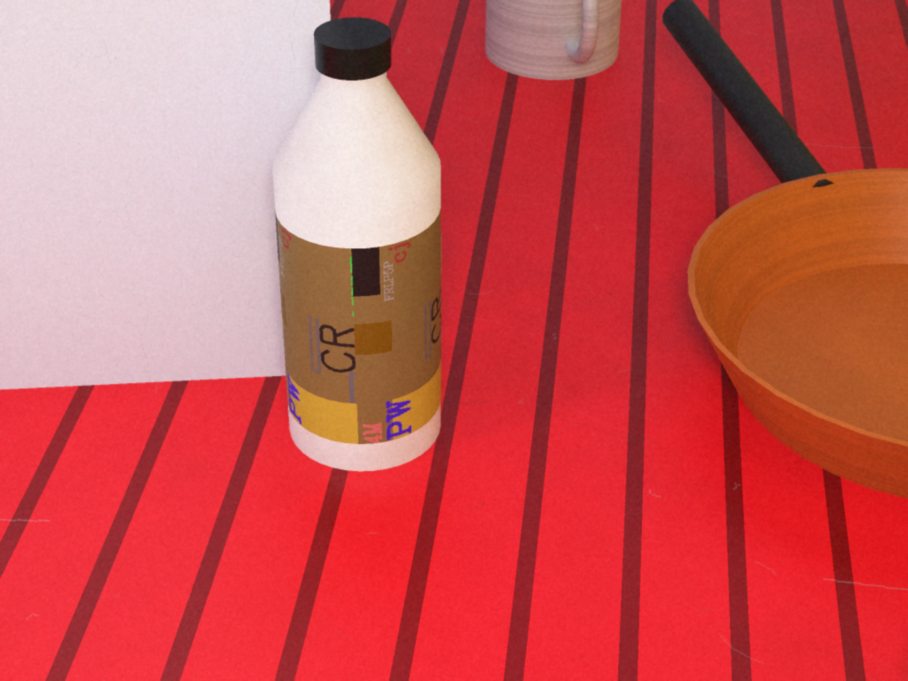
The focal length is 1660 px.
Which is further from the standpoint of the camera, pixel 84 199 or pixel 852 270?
pixel 852 270

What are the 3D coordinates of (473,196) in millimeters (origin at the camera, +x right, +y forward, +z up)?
(11, 923, 80)

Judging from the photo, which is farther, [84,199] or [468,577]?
[84,199]

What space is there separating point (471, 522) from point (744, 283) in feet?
0.692

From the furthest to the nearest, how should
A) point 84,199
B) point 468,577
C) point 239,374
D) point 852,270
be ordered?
point 852,270 > point 239,374 > point 84,199 > point 468,577

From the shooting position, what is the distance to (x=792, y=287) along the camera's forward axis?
84.0 cm

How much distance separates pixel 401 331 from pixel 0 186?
0.607 ft

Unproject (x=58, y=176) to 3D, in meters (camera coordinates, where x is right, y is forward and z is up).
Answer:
(-0.169, 0.713, 0.070)

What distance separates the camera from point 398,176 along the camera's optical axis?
65.4 cm

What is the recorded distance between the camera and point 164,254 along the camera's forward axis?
2.428ft

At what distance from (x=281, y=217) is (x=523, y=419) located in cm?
15.6

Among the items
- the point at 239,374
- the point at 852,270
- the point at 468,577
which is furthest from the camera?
the point at 852,270

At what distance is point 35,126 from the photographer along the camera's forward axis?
2.293ft

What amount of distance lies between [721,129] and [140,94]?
0.414 meters

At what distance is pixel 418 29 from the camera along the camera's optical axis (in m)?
1.105

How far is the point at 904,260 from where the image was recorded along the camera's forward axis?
0.859 m

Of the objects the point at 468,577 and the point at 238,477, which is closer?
the point at 468,577

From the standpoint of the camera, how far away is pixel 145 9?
674 mm

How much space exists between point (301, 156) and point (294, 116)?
2.21 inches

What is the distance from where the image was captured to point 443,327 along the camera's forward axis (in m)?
0.817

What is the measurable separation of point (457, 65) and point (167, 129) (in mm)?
386

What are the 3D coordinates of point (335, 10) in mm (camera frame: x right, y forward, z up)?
(-80, 1131, 224)

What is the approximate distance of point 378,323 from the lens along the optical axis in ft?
2.238
